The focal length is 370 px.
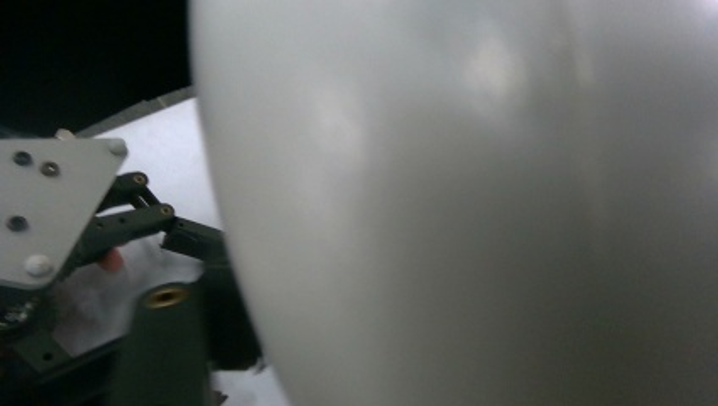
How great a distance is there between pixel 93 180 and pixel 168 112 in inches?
8.53

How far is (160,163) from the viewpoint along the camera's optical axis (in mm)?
285

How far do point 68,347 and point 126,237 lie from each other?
0.249ft

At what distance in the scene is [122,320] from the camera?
21.2 centimetres

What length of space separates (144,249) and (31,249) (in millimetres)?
142

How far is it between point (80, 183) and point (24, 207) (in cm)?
1.8

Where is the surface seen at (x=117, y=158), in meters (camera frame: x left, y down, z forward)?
(0.092, -0.017, 0.139)

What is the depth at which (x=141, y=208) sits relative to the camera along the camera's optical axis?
194 mm

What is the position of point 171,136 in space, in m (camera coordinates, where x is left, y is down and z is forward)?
(0.154, -0.055, 0.303)

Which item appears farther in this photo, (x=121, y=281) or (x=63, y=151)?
(x=121, y=281)

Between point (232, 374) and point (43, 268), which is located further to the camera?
point (232, 374)

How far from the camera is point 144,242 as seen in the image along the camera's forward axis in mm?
243

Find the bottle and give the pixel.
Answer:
(474, 203)

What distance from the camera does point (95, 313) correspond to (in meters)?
0.214

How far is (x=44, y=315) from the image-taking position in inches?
5.66

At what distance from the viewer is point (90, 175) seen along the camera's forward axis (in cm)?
12.9

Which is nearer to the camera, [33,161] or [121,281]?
[33,161]

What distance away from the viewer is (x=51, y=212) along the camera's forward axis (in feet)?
0.377
